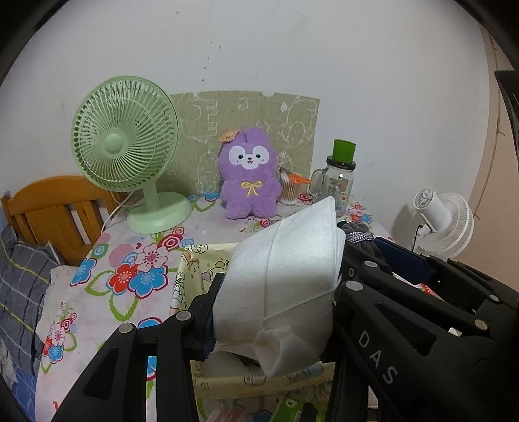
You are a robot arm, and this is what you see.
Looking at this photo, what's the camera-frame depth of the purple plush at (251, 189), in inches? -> Its depth is about 16.6 inches.
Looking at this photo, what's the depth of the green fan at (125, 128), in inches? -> Its depth is about 9.0 inches.
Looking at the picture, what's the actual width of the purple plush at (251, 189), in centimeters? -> I'd estimate 11.8 centimeters.
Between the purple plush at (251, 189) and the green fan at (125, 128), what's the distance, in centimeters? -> I get 28.0 centimeters.
